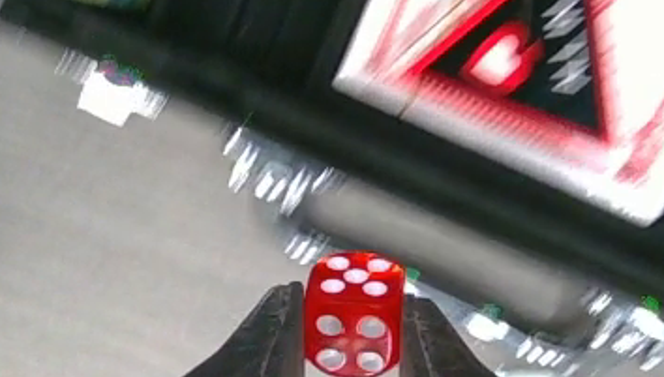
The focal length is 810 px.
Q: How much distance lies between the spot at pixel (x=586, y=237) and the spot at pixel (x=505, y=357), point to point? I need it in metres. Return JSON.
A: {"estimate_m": 0.061}
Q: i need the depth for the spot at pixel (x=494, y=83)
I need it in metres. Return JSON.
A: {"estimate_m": 0.197}
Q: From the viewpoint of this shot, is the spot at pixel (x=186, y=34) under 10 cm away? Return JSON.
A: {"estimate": false}
